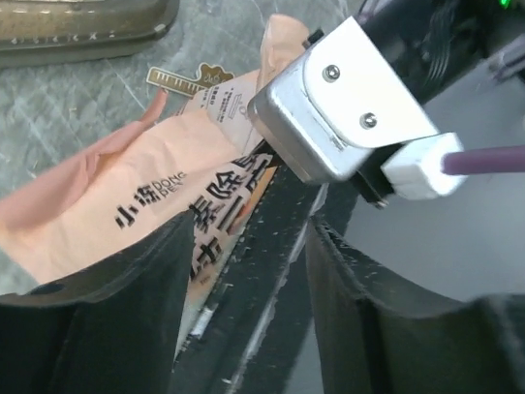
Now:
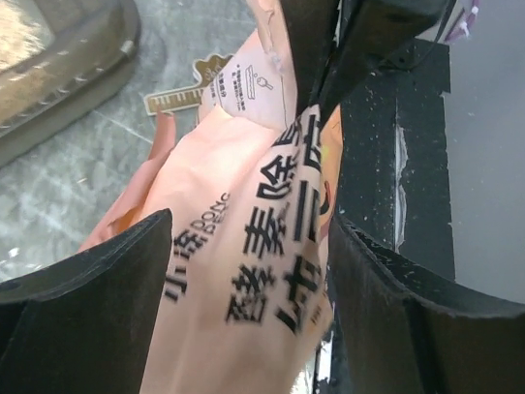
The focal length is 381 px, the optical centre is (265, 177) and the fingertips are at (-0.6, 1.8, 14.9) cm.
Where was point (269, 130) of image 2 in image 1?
[232, 146]
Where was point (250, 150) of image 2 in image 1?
[213, 153]
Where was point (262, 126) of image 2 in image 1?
[228, 141]
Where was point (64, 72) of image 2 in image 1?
[103, 24]
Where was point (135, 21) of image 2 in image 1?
[173, 12]
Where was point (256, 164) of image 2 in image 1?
[214, 167]
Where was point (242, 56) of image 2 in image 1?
[238, 84]
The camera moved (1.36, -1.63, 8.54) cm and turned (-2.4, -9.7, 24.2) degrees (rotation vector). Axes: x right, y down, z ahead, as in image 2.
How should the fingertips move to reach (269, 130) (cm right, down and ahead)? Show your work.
Same point in image 1: (232, 146)
Lens distortion: too large to triangulate
Depth by eye ~ 21.7 cm
Right of the camera = (x - centre x) * depth / focal length = (269 - 265) * 21.7 / 381 = 0.2 cm
Down from the camera = (y - centre y) * depth / focal length = (130 - 177) * 21.7 / 381 = -2.7 cm
Offset = (right, down, depth) - fingertips = (0.2, -2.7, 21.7) - (-0.6, 1.8, 14.9) = (0.8, -4.5, 6.8) cm
Between the fingers? no
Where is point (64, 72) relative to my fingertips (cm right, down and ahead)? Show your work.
Same point in image 1: (103, 24)
Lens distortion: small
With the camera's turn undone = (103, 24) rotated by (2.4, 9.7, -24.2) degrees = (123, 80)
Shift in x = 123 - 64 = 59 px
Pixels from centre = 123 - 265 = -142 px
Depth = (focal length * move right - pixels from centre * move ahead) / shift = (381 * 1.36 - (-142) * 8.54) / 59 = (518.16 - (-1212.68)) / 59 = 1730.84 / 59 = 29.3 cm
Right of the camera ~ -15.6 cm
Down from the camera ~ -8.2 cm
Offset = (right, down, depth) - fingertips = (-15.6, -8.2, 29.3) - (-0.6, 1.8, 14.9) = (-15.0, -10.0, 14.4) cm
Between the fingers? no
